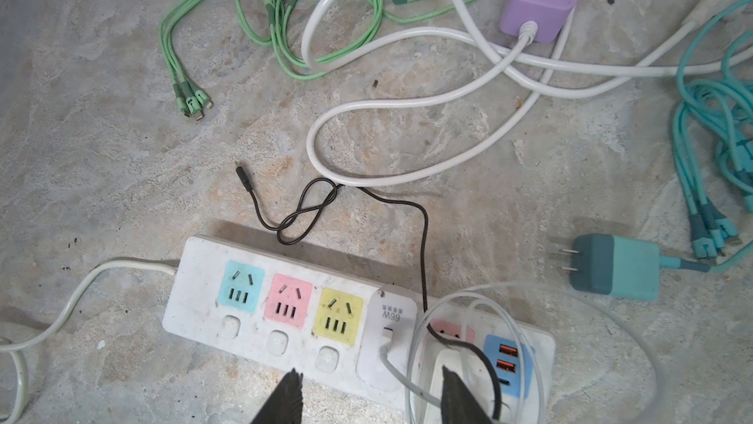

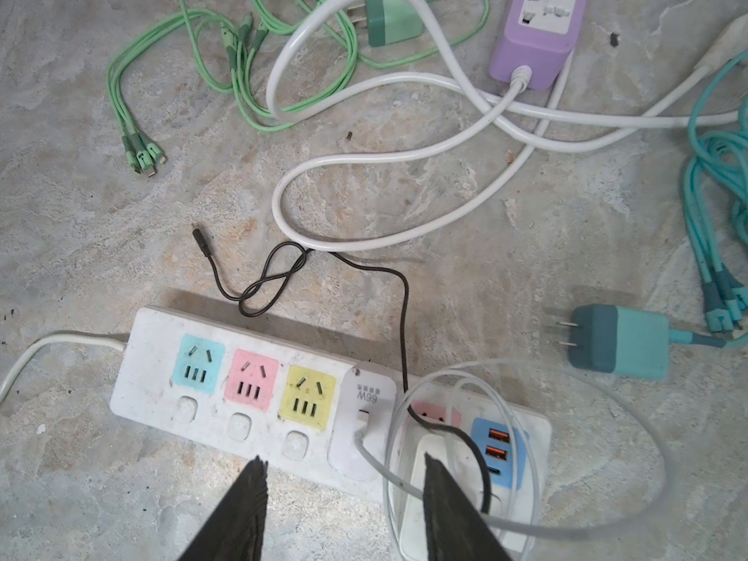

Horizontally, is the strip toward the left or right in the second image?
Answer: left
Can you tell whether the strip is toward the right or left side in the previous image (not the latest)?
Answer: left
